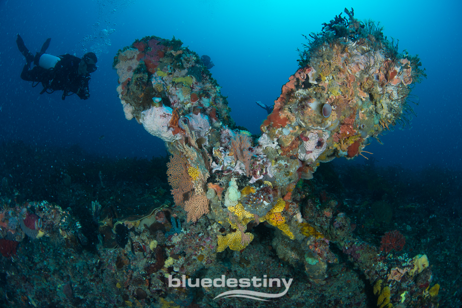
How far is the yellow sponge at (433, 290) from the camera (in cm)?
482.0
